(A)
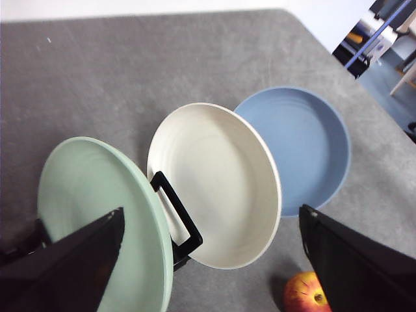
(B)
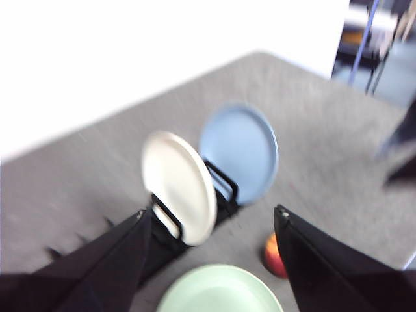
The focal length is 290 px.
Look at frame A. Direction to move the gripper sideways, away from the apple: left.
